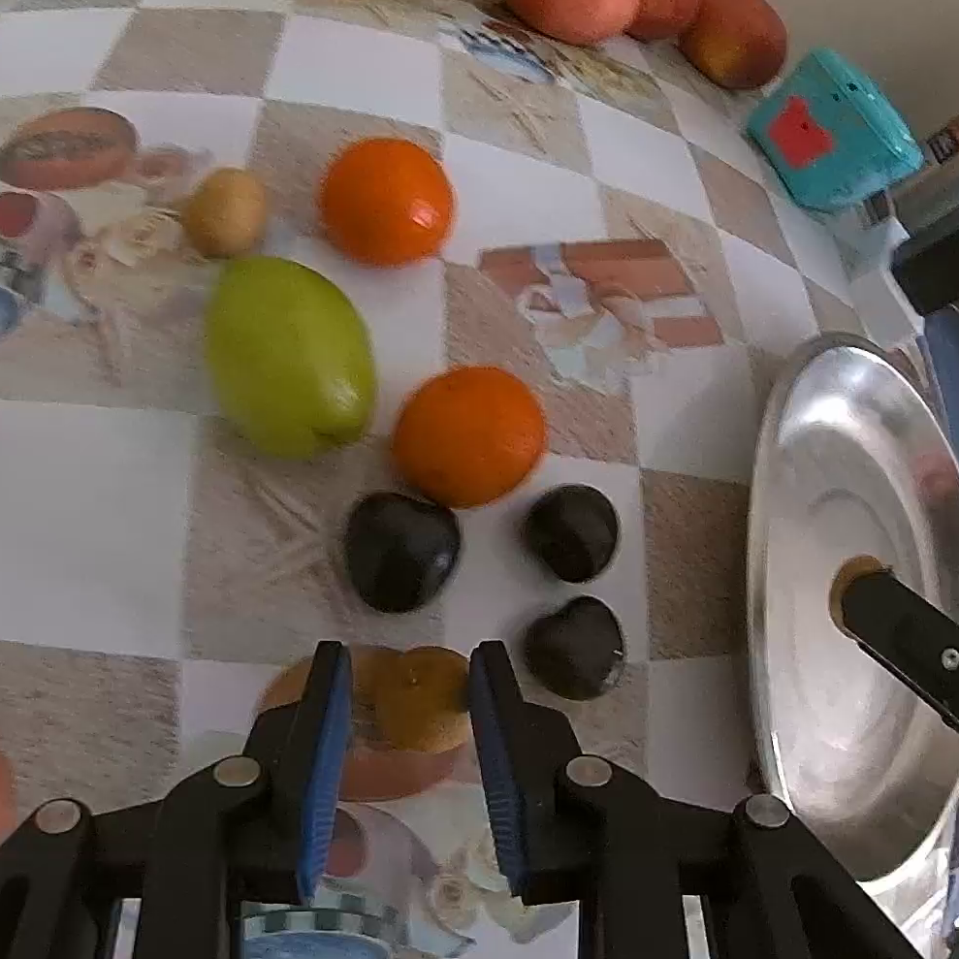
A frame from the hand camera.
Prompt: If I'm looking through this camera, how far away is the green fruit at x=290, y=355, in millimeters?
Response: 120mm, roughly.

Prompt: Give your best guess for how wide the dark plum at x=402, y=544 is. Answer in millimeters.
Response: Roughly 25mm.

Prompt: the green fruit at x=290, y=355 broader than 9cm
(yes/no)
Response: No

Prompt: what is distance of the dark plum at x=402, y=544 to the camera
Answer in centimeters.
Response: Roughly 13.2cm.

